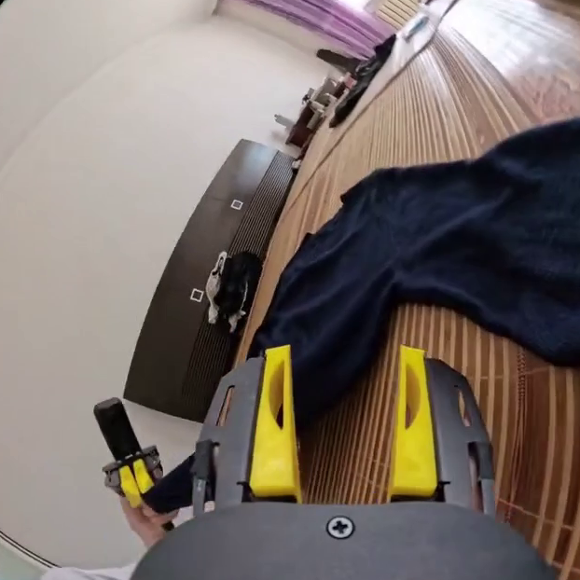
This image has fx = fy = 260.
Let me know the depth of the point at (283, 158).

2.46m

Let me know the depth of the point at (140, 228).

1.91m

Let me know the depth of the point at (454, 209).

0.23m

